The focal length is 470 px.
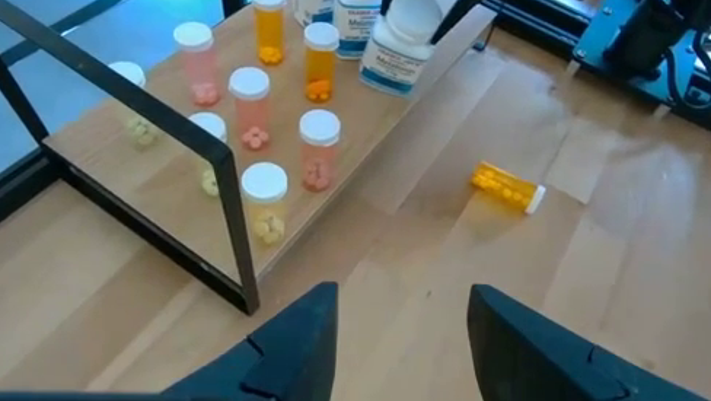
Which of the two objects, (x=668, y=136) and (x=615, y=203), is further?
(x=668, y=136)

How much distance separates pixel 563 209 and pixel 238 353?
0.431 metres

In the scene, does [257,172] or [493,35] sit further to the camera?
[493,35]

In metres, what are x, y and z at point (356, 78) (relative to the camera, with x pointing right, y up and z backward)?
(0.001, 0.112, -0.438)

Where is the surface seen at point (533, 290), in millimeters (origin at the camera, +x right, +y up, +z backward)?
(149, -75, -388)

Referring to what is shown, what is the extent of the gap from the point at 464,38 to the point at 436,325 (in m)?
0.298

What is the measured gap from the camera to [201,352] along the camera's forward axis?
0.325 metres

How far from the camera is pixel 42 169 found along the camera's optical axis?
0.375 metres

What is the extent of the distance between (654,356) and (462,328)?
0.160 meters

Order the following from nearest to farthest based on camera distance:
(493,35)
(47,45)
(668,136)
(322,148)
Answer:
1. (47,45)
2. (322,148)
3. (668,136)
4. (493,35)

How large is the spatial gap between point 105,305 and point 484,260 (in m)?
0.297

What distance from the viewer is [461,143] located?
18.75 inches

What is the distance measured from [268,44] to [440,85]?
0.654 feet

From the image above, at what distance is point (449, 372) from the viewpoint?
33.9 cm

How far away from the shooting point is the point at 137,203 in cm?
33.6

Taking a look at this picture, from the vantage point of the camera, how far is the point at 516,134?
0.494 metres

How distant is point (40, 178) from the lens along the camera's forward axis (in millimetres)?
376

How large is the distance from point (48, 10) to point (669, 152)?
6.730ft

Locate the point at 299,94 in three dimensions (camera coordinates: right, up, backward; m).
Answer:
(-0.049, 0.093, -0.419)

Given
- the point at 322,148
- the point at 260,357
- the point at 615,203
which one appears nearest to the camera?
the point at 260,357

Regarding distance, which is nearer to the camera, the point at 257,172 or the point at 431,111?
the point at 257,172

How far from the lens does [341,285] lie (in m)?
0.369

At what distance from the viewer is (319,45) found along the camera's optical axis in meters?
0.369
